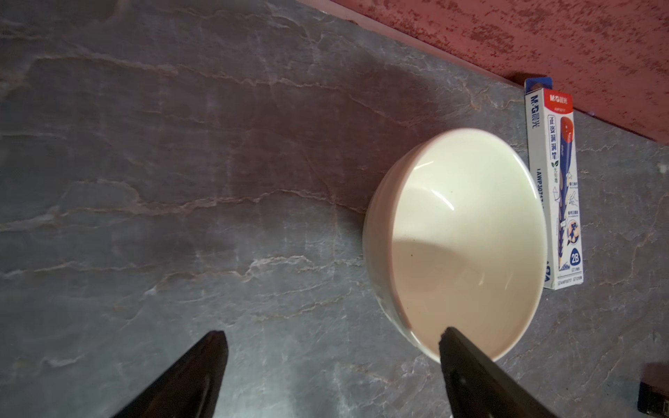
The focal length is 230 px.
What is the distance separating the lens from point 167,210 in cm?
12.7

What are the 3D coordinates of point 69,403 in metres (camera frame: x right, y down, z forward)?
(-0.123, 0.086, 0.110)

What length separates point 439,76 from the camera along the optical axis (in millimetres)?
200

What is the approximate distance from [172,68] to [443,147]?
15.3 centimetres

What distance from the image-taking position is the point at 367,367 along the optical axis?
0.165 metres

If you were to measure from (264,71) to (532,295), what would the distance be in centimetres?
20.6

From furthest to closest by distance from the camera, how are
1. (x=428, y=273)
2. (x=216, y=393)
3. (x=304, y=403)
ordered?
(x=428, y=273) > (x=304, y=403) > (x=216, y=393)

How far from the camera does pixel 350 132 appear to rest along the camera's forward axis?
16.7 cm

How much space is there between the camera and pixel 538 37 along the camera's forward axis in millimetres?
210

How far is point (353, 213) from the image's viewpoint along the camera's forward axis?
0.166 m

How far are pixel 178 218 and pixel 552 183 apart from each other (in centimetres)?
31.2

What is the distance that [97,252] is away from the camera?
4.55 inches

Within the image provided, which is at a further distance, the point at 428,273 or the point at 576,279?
the point at 576,279

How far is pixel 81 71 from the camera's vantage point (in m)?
0.116

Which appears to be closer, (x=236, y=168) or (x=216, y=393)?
(x=216, y=393)

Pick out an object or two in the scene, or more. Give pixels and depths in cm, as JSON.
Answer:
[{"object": "cream bowl", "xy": [467, 238], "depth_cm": 16.7}]

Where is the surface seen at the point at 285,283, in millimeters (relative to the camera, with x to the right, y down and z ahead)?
(-29, 45, 147)

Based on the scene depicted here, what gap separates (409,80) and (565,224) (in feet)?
0.671
